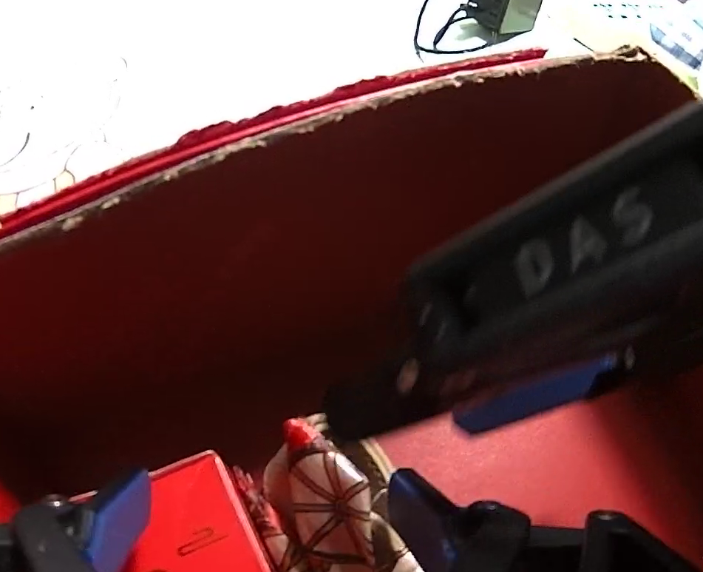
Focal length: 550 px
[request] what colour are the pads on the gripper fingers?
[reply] The finger pads are blue.
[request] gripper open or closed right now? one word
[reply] Open
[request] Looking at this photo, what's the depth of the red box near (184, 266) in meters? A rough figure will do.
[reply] 0.16 m
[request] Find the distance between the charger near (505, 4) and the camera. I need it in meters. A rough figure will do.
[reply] 0.39 m
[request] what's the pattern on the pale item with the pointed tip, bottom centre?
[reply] It has dark brown lines crossing over a whitish surface, forming triangles.
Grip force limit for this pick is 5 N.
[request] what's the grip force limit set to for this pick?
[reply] 5 N
